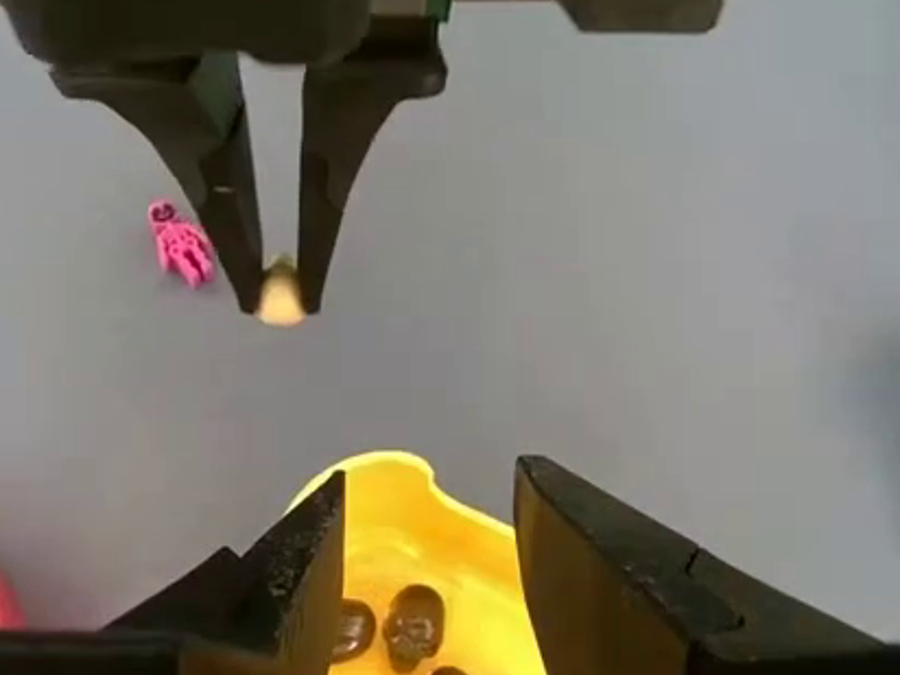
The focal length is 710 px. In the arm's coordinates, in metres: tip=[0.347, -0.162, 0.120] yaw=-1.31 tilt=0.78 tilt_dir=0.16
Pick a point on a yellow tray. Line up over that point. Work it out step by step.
Yellow tray: pixel (385, 523)
Spot straight below the gripper: (340, 591)
Gap right in the picture ≈ 0.011 m
Gap up in the picture ≈ 0.017 m
Picture right, in the arm's axes = (cos(yaw), sin(yaw)) = (cos(-1.31), sin(-1.31)) = (0.258, -0.966)
Picture up, in the arm's axes = (-sin(yaw), cos(yaw)) = (0.966, 0.258)
Move = gap right * picture right + gap up * picture up = 0.011 * (0.258, -0.966) + 0.017 * (0.966, 0.258) = (0.019, -0.006) m
New position = tip + move = (0.347, -0.162) + (0.019, -0.006) = (0.366, -0.168) m
Length of the move = sqrt(0.019^2 + (-0.006)^2) = 0.01992 m
Lined up before moving (within 0.02 m)? 0.01992 < 0.02, so yes
